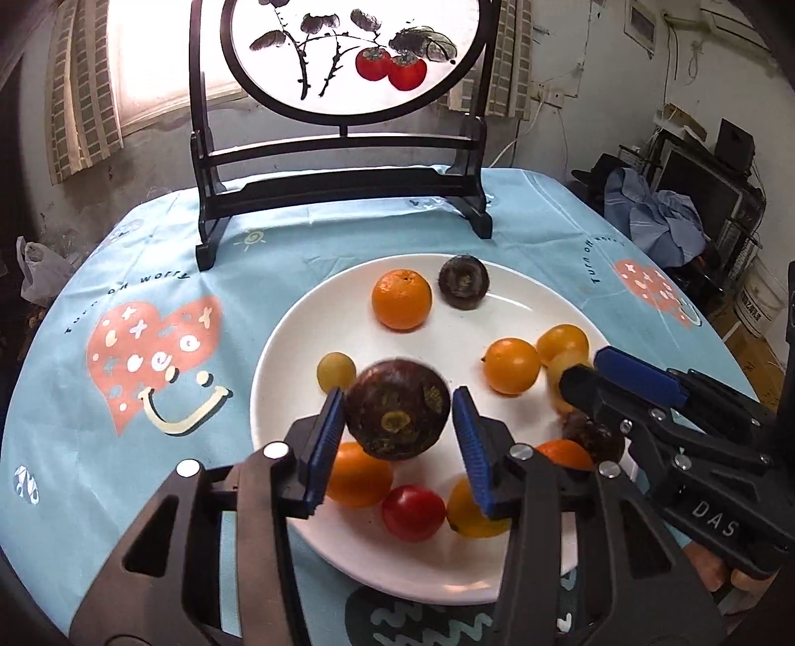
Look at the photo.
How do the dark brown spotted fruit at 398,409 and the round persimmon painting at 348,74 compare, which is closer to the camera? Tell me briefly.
Pretty sure it's the dark brown spotted fruit.
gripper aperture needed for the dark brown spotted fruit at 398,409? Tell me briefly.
I'd estimate 0.039 meters.
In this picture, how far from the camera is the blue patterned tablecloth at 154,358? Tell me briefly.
It's about 0.191 meters away.
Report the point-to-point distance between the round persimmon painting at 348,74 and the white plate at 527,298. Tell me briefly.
It comes to 0.303 meters.
